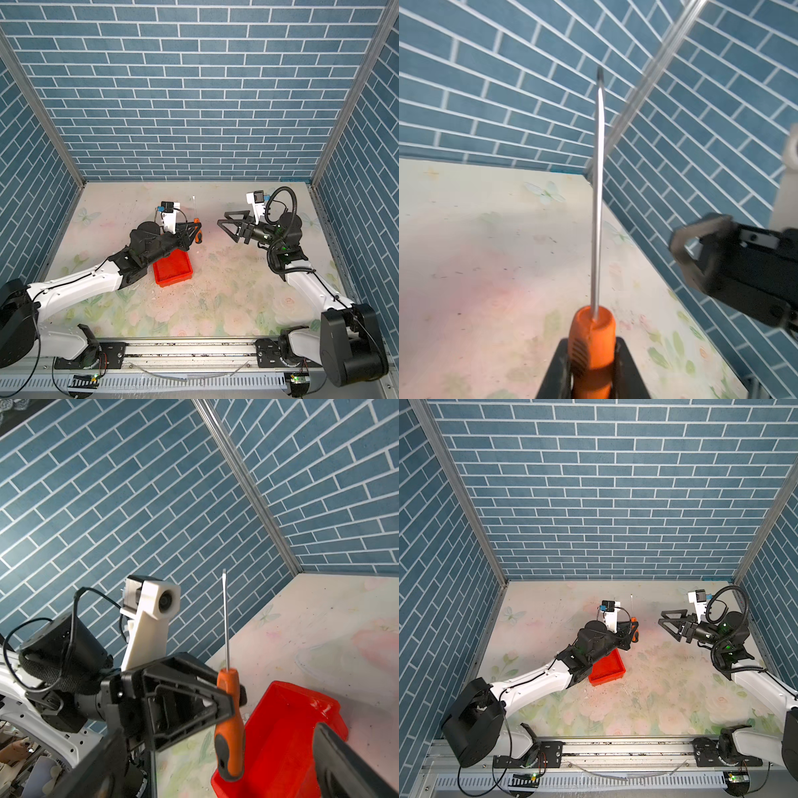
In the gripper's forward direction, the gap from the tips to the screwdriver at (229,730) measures 0.056 m.
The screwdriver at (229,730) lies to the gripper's right.
